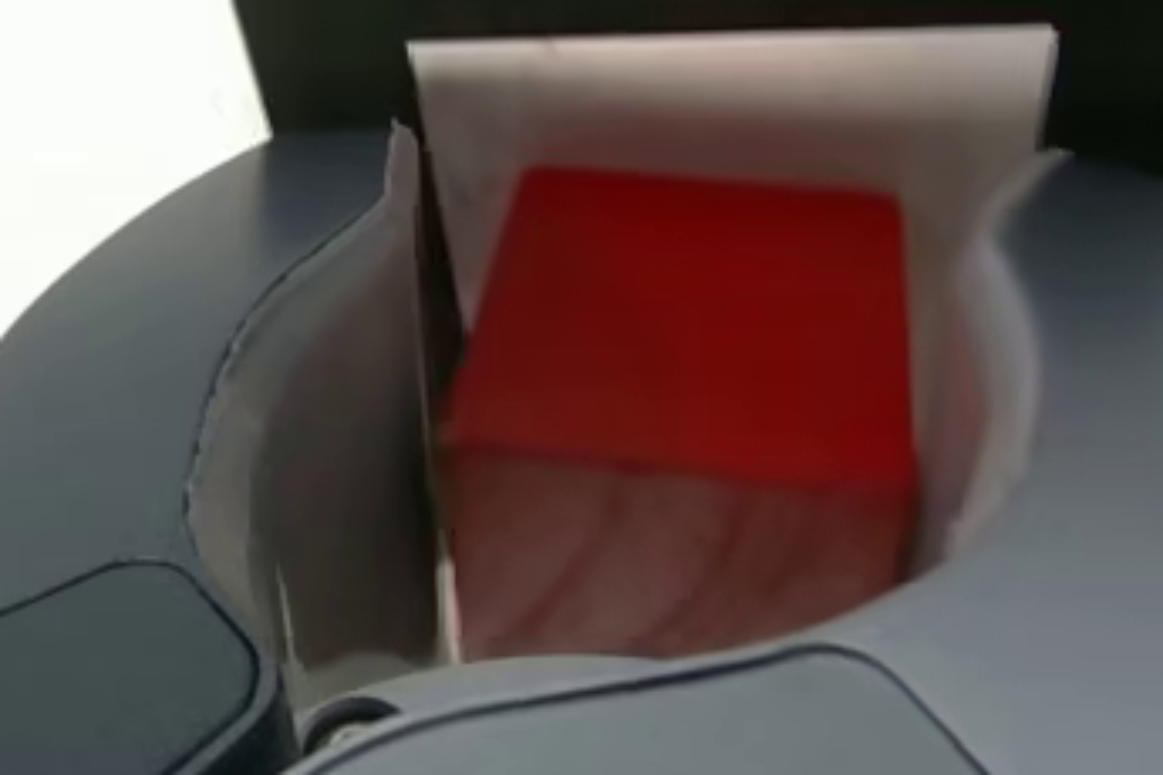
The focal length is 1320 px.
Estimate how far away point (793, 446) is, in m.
0.110
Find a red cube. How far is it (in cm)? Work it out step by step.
Pixel: (675, 443)
Edge pixels: (448, 415), (907, 407)
Span in the image = sqrt((907 - 448)^2 + (415 - 407)^2) = 459 px
Real span ≈ 3.9 cm
Depth = focal length * real span / span in the image = 1320 * 3.9 / 459 = 11.2 cm
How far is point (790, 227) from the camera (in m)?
0.132
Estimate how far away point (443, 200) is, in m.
0.150
